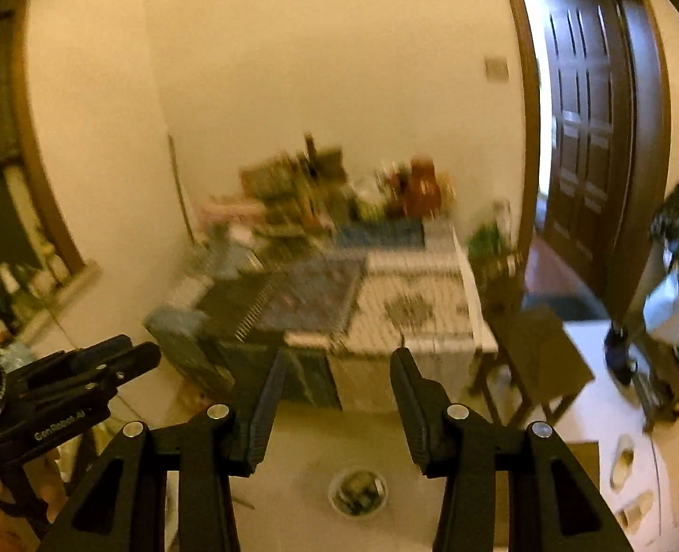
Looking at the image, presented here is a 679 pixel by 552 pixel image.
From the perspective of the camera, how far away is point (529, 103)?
0.718m

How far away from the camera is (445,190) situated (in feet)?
2.791

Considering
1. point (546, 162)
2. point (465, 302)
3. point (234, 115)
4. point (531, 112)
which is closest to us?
point (465, 302)

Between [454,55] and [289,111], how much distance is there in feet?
2.041

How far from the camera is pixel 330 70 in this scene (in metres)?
0.823

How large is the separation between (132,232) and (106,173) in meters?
0.274

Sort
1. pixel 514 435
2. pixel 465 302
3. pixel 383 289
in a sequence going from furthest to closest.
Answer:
1. pixel 383 289
2. pixel 465 302
3. pixel 514 435

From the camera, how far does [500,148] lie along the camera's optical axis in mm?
855

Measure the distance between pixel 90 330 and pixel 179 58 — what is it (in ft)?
3.740

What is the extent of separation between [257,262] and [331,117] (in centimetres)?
58.2

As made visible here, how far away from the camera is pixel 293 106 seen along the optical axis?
923 millimetres

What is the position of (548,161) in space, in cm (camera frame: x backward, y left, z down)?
(-160.4, -152.5, -84.6)

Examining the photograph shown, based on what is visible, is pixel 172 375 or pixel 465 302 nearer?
pixel 465 302

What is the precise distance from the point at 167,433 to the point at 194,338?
0.577 metres

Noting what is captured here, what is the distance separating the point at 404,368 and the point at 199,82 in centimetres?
128.8

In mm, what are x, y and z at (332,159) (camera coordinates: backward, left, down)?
(-770, 19, -325)

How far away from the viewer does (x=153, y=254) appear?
1073 millimetres

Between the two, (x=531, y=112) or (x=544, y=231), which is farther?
(x=544, y=231)

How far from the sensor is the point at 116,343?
0.557 ft

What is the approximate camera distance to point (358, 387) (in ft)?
1.761

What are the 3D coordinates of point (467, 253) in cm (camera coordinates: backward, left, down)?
(-91.8, -43.2, -7.6)

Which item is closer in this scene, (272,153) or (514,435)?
(514,435)

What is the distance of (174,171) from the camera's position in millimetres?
1135
